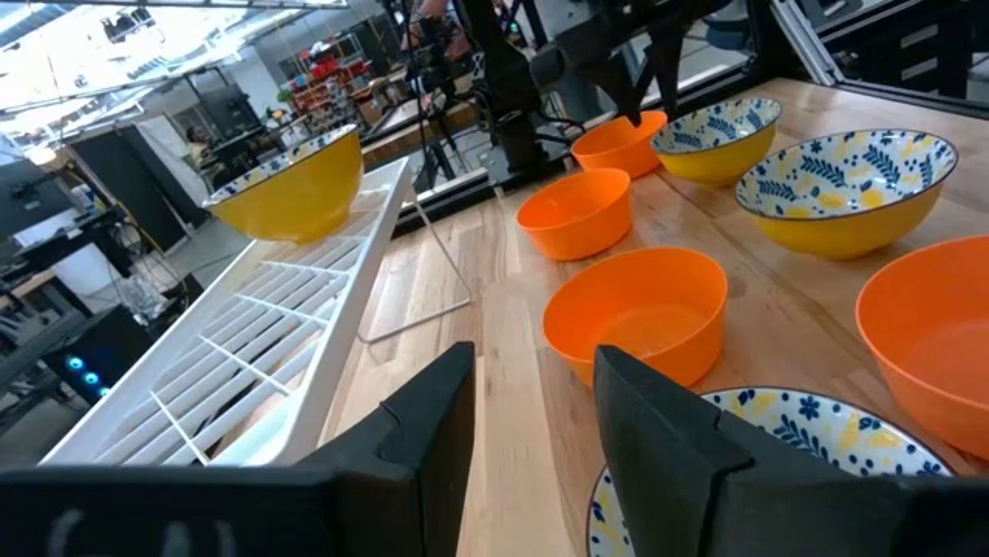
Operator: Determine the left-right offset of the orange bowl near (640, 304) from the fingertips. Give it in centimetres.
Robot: 9.8 cm to the right
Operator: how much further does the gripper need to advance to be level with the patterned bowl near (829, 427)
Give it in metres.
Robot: 0.074 m
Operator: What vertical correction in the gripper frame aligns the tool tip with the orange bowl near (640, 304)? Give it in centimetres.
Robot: 9.1 cm down
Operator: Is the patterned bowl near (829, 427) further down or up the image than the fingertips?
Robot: Down
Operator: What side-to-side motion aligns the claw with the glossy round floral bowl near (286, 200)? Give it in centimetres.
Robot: 14.2 cm to the left
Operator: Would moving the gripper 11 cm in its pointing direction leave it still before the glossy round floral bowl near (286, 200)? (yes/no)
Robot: Yes
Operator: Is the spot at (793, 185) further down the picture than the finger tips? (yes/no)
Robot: No
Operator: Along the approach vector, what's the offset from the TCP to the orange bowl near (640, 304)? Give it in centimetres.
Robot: 25.9 cm
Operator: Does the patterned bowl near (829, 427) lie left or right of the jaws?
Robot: Right
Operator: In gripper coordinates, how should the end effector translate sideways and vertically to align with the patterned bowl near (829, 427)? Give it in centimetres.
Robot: 12.5 cm to the right; 6.9 cm down
